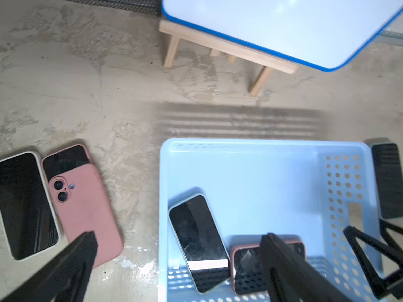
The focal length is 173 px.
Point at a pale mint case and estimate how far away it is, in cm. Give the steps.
Position in the image: (197, 233)
Endpoints: (182, 251), (220, 236)
Apparent size = √((220 - 182)² + (251 - 236)²) = 41 px
Real size ≈ 6.9 cm
Distance from the camera = focal length × real size / apparent size = 173 × 6.9 / 41 = 29.1 cm
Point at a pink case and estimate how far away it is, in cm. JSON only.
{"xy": [245, 260], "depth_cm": 30.2}
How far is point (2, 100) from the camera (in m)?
0.283
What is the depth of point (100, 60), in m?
0.310
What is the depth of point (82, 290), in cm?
8.3
